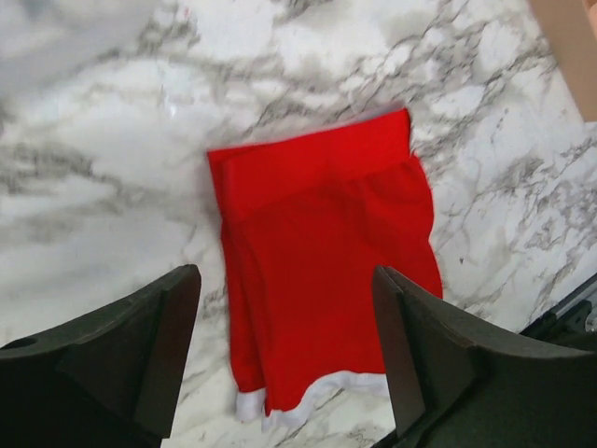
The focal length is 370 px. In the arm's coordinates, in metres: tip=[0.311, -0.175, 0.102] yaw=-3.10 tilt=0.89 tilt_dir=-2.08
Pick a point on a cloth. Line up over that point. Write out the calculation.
Cloth: at (320, 207)
Where the gripper would land: (211, 241)
Offset right in the image ≈ 0.072 m
Offset up in the image ≈ 0.018 m
Image right, in the arm's axes = (cos(yaw), sin(yaw)) = (cos(-3.10), sin(-3.10)) = (-0.999, -0.042)
Image up, in the arm's axes = (-sin(yaw), cos(yaw)) = (0.042, -0.999)
Move = offset right × image right + offset up × image up = 0.072 × (-0.999, -0.042) + 0.018 × (0.042, -0.999) = (-0.071, -0.021) m
New position = tip + move = (0.311, -0.175) + (-0.071, -0.021) = (0.240, -0.196) m
Distance to move = √((-0.071)² + (-0.021)²) = 0.074 m
Lined up before moving (within 0.02 m)? 0.074 ≥ 0.02, so no
